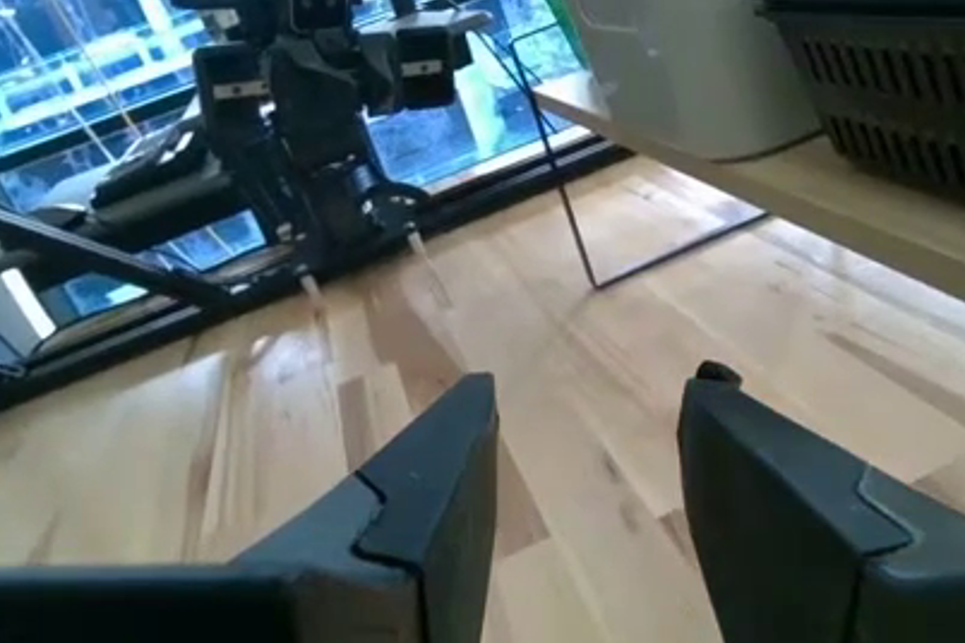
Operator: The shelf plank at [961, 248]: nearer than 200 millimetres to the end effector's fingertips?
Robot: yes
